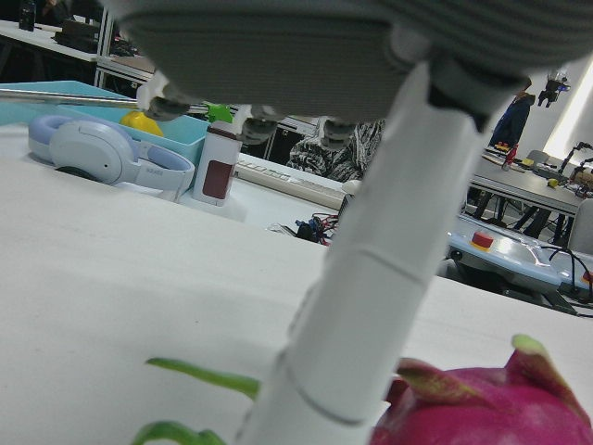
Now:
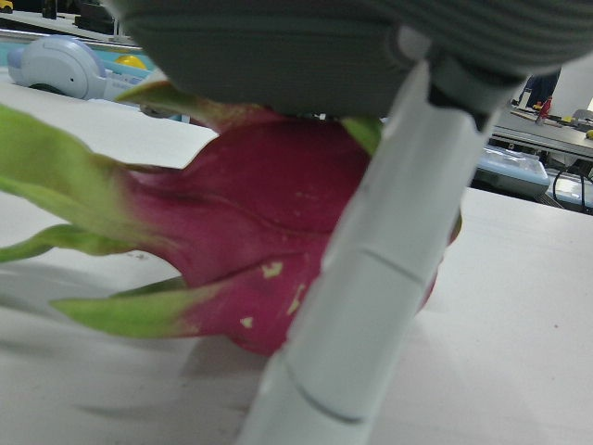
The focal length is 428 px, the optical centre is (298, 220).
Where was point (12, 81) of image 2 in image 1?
[30, 150]
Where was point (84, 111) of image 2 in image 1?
[124, 208]
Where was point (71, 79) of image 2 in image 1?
[105, 165]
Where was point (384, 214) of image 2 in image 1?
moved
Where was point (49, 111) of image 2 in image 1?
[91, 211]
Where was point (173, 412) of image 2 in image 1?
out of view
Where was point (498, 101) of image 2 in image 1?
on the gripper
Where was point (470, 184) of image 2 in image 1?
[484, 277]
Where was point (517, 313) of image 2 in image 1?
out of view
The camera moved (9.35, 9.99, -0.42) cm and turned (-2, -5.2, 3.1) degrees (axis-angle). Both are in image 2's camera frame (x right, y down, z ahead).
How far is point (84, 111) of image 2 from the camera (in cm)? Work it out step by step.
Same point in image 1: (124, 208)
Lens distortion: small
Without the rotation = (124, 208) rotated by (2, 5.2, -3.1) degrees = (167, 202)
Shift in y = 202 − 111 = 91 px
Pixels from centre = 202 − 220 = -18 px
Depth = (focal length × move down − pixels from centre × move ahead) / shift = (428 × 9.99 − (-18) × (-0.42)) / 91 = (4275.72 − 7.56) / 91 = 4268.16 / 91 = 46.9 cm
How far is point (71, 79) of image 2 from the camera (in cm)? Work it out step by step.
Same point in image 1: (105, 165)
Lens distortion: small
Without the rotation = (105, 165) rotated by (2, 5.2, -3.1) degrees = (146, 161)
Shift in y = 161 − 79 = 82 px
Pixels from centre = 161 − 220 = -59 px
Depth = (focal length × move down − pixels from centre × move ahead) / shift = (428 × 9.99 − (-59) × (-0.42)) / 82 = (4275.72 − 24.78) / 82 = 4250.94 / 82 = 51.8 cm
